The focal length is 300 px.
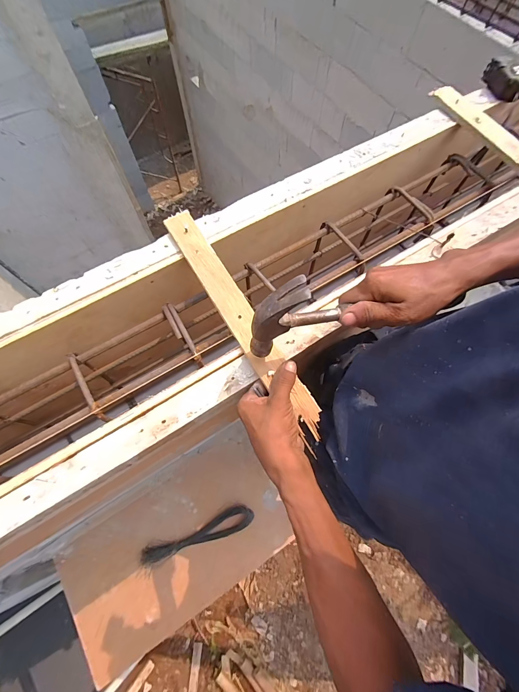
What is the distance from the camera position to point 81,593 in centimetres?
106.8

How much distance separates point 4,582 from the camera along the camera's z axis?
1.103 metres

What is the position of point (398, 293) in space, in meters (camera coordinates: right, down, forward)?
(0.135, -0.051, 0.288)

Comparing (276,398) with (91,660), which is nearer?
(276,398)

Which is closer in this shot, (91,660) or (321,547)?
(321,547)

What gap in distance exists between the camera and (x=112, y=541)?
1.134m

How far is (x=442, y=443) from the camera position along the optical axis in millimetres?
245

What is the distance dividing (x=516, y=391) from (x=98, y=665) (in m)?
1.540

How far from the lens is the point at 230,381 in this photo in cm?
36.9

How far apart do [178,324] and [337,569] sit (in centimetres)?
34.1

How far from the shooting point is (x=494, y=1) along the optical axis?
1.111m

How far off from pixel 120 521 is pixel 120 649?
15.25 inches

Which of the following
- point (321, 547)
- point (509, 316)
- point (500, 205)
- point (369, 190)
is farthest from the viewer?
point (369, 190)

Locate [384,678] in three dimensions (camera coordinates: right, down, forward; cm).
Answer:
(9.2, 24.4, 21.8)

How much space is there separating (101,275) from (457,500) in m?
0.467

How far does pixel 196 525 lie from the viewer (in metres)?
1.157

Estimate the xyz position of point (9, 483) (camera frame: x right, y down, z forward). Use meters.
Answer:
(-0.271, 0.149, 0.321)

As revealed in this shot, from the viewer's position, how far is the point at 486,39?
1190 mm

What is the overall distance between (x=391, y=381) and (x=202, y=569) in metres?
1.171

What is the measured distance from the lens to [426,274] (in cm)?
28.9

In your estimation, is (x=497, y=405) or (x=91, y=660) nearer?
(x=497, y=405)

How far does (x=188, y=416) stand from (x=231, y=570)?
42.18 inches

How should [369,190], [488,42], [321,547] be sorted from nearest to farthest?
[321,547], [369,190], [488,42]
